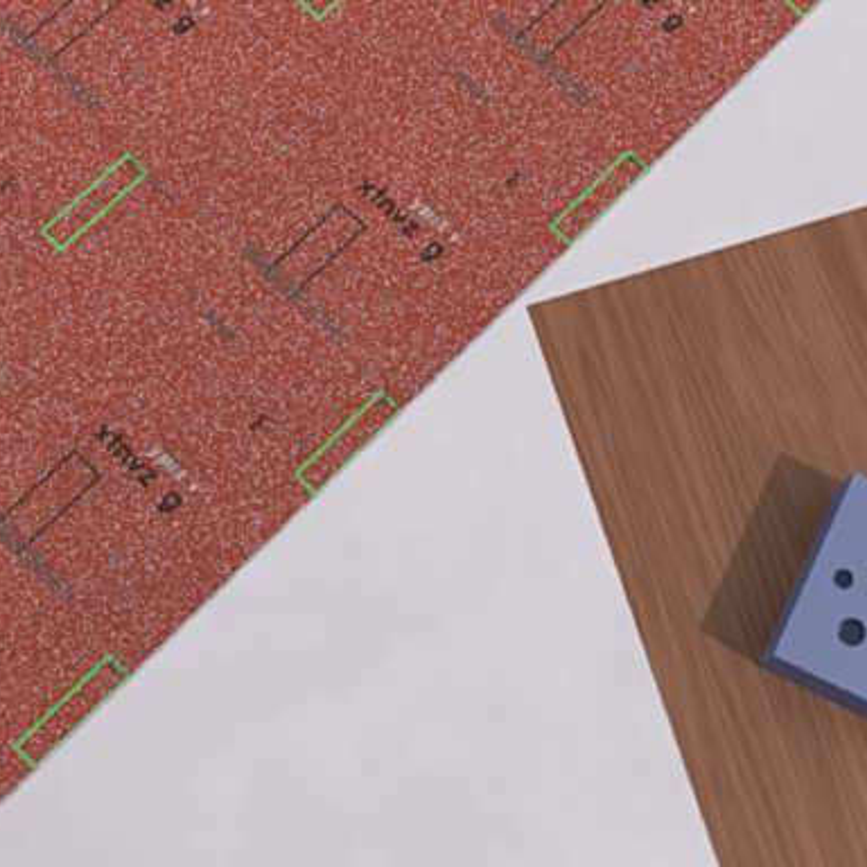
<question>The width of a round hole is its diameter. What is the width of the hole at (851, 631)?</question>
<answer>1.0 cm.</answer>
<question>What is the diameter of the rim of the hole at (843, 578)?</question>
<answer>0.7 cm.</answer>
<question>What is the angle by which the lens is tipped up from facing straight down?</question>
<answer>16°.</answer>
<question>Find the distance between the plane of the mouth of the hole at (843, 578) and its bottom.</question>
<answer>0.7 cm.</answer>
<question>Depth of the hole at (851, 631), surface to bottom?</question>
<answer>0.9 cm.</answer>
